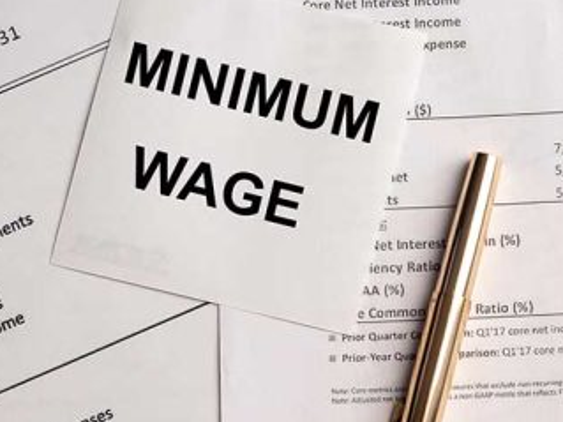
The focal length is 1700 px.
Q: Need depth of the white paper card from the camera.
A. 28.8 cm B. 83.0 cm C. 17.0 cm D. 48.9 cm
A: D. 48.9 cm
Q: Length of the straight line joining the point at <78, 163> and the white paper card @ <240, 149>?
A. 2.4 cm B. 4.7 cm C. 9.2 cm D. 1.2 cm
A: B. 4.7 cm
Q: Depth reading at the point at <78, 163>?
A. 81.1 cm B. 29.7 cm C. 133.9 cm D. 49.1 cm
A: D. 49.1 cm
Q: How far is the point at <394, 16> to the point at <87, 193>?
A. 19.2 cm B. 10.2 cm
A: B. 10.2 cm
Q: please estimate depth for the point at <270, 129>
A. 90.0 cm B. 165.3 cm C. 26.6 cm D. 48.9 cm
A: D. 48.9 cm
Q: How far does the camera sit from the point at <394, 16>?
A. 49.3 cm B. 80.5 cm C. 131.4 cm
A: A. 49.3 cm
